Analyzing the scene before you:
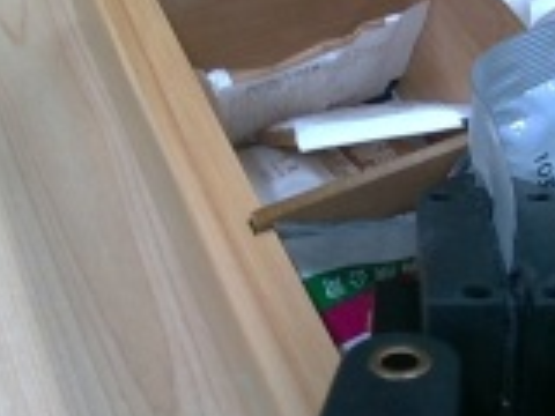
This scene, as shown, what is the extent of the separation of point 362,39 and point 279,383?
0.326 ft

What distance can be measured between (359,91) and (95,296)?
0.298 ft

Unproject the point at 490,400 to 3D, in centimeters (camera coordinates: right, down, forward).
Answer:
(2.2, 2.0, 7.6)

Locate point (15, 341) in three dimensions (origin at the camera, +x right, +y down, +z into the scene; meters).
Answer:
(-0.064, 0.034, 0.208)

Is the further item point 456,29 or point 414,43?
point 414,43

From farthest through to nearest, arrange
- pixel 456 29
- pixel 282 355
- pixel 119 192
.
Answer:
pixel 119 192 → pixel 456 29 → pixel 282 355

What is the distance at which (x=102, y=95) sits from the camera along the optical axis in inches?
9.97

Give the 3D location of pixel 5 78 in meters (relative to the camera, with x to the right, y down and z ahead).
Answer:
(-0.084, -0.042, 0.259)

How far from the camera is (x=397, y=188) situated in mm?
139

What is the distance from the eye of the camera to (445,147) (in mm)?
137

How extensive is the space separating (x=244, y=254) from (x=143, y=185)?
0.107 metres

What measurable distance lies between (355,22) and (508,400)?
0.143 meters

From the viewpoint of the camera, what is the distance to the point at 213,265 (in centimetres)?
13.3

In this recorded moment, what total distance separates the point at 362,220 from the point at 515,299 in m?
0.064

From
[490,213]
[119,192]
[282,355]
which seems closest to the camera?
[490,213]

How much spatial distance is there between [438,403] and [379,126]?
0.367 feet

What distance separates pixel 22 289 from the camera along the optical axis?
216mm

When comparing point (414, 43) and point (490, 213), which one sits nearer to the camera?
point (490, 213)

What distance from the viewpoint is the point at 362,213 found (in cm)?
14.0

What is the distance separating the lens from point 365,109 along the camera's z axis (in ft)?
0.744

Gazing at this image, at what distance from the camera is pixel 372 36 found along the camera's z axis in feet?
0.621

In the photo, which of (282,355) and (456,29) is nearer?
(282,355)

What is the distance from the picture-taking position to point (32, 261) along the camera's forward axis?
8.69 inches
